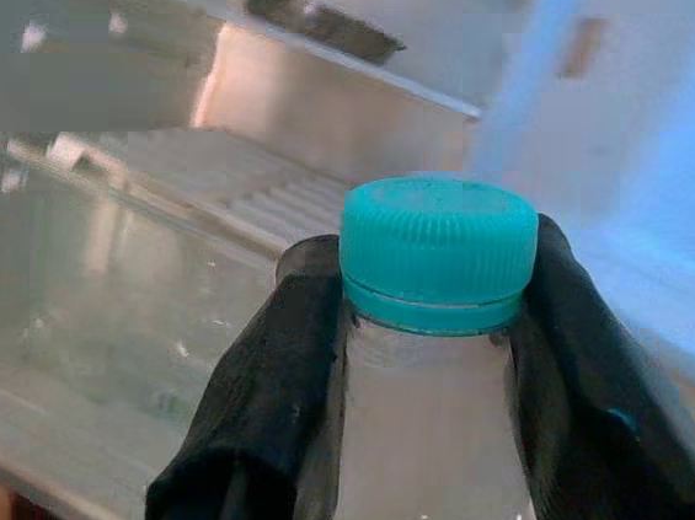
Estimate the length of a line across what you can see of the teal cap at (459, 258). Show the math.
Real size: about 2.8 cm
Edge pixels: (340, 244), (532, 267)
Size in the image = sqrt((532 - 340)^2 + (267 - 244)^2) = 193 px
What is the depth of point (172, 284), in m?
0.40
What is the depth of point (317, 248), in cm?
8.5
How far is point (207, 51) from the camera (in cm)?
58.8
